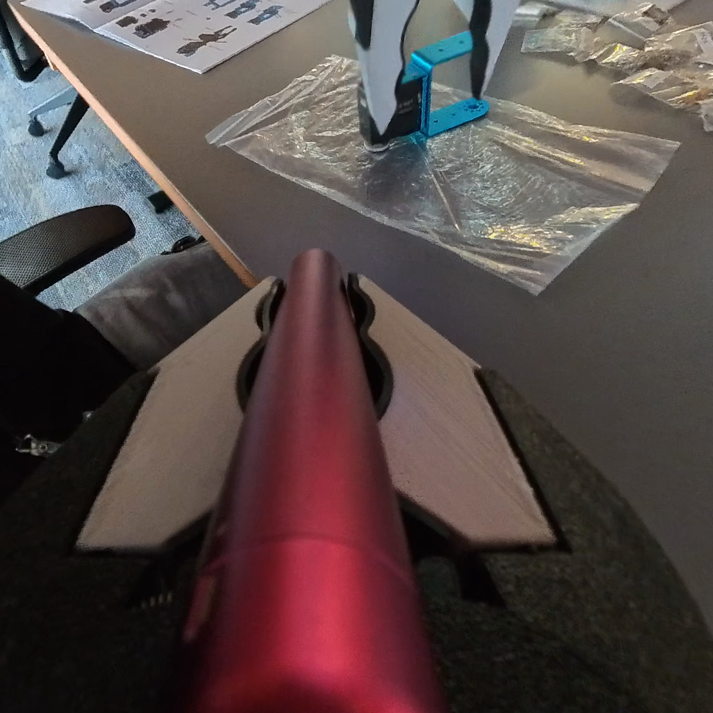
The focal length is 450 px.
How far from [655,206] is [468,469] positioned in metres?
0.301

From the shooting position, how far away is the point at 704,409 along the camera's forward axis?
225 mm

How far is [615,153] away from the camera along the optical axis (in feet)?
1.075

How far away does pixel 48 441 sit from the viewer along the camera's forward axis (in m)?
0.266

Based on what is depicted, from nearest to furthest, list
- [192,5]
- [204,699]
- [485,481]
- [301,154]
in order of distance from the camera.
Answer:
1. [204,699]
2. [485,481]
3. [301,154]
4. [192,5]

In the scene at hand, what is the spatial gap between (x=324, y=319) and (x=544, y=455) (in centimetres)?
5.3

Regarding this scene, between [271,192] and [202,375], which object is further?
[271,192]

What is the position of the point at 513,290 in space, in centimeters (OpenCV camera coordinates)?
(8.8, -3.9, 26.6)

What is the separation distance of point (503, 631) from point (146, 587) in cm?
4.4

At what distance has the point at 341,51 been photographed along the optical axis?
1.434 feet

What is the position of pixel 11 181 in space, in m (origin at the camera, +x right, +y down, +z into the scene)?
(-1.342, -0.682, 1.608)

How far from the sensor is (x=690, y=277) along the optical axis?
266mm

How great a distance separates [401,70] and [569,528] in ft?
0.884

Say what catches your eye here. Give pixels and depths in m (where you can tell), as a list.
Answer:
- crinkled clear plastic sheet (483, 188)
- dark grey tabletop (658, 341): 0.245 m
- open printed booklet (185, 1): 0.522 m

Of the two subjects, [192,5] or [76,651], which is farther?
[192,5]

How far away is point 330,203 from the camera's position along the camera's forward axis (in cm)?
31.6

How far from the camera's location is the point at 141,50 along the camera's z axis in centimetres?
46.7

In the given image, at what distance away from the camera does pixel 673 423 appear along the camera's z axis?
0.729 ft
